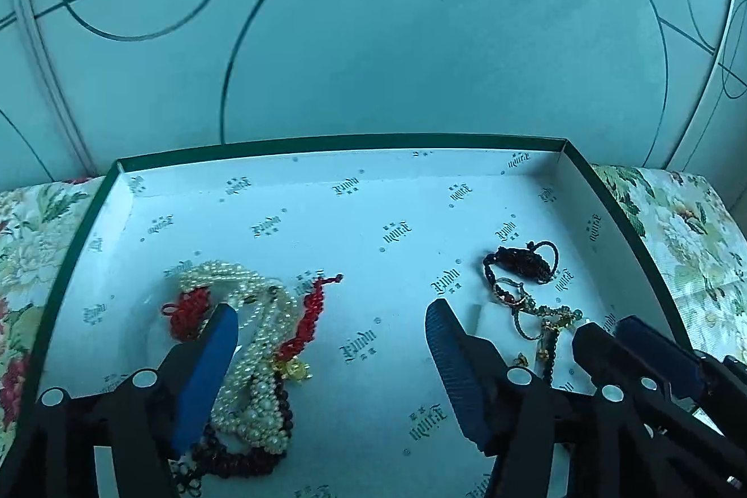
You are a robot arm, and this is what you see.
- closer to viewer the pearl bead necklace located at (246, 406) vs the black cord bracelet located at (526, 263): the pearl bead necklace
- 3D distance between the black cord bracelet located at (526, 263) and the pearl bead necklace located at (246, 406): 161 mm
